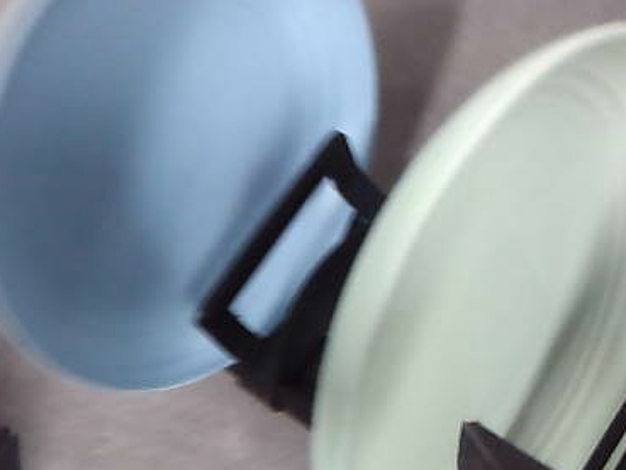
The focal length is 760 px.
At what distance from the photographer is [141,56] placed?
295 millimetres

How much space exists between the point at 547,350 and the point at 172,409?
7.22 inches

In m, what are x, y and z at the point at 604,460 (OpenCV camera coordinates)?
(0.096, 0.075, 0.263)

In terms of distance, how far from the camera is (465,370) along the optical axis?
10.08 inches

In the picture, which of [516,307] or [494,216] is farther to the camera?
[516,307]

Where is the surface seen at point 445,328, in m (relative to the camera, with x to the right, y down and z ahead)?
(0.040, 0.028, 0.235)

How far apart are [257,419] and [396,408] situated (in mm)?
164

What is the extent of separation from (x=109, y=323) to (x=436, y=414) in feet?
0.469

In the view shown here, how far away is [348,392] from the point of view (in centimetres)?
18.7

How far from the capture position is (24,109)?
25.6 centimetres

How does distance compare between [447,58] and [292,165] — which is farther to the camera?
[447,58]

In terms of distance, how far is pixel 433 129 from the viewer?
418 mm

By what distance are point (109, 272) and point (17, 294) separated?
0.160ft

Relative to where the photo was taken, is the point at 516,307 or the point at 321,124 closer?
the point at 516,307

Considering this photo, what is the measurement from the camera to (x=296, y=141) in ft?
1.184

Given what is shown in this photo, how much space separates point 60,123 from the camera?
0.898ft

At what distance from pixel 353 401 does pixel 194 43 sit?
179mm

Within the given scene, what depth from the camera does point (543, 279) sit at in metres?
0.281

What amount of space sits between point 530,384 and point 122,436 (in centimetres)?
20.0

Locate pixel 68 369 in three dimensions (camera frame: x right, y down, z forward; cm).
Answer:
(-9.5, 5.2, 29.0)

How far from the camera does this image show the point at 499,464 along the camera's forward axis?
0.368 ft

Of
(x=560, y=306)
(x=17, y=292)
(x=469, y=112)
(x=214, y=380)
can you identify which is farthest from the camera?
(x=214, y=380)

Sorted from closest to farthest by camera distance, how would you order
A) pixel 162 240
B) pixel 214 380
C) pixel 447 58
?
1. pixel 162 240
2. pixel 214 380
3. pixel 447 58
